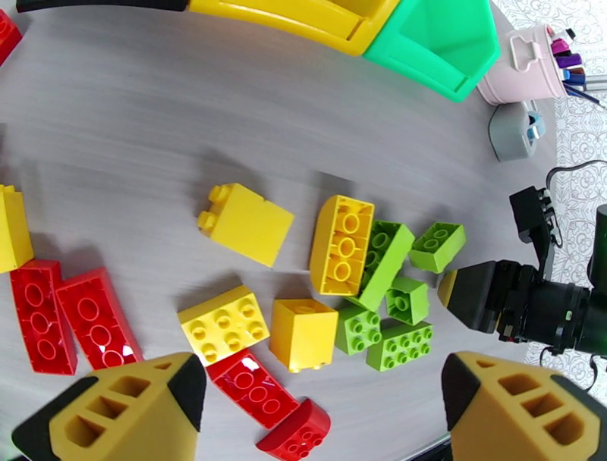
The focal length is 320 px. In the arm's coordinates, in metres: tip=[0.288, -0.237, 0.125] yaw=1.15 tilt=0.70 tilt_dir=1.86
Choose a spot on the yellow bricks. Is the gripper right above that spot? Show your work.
Yellow bricks: at (224, 324)
Going straight down, the gripper lands at: (220, 301)
Error right in the picture ≈ -0.001 m
Error up in the picture ≈ -0.013 m
Picture right, in the arm's axes = (cos(yaw), sin(yaw)) = (cos(1.15), sin(1.15)) = (0.408, 0.913)
Picture up, in the arm's axes = (-sin(yaw), cos(yaw)) = (-0.913, 0.408)
Move = error right × picture right + error up × picture up = -0.001 × (0.408, 0.913) + (-0.013) × (-0.913, 0.408) = (0.011, -0.006) m
New position = tip + move = (0.288, -0.237) + (0.011, -0.006) = (0.299, -0.243) m
Distance to move = √(0.011² + (-0.006)²) = 0.013 m
Lined up (within 0.02 m)? 0.013 < 0.02, so yes
